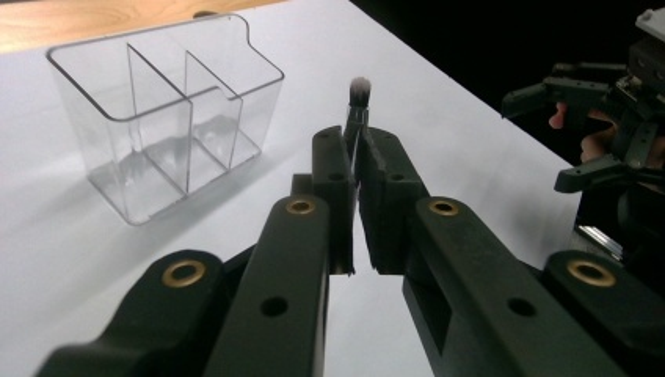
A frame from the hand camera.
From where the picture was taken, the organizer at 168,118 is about 7.2 inches away.
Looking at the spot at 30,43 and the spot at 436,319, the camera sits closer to the spot at 436,319.
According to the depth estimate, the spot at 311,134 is 14.0 inches from the camera.
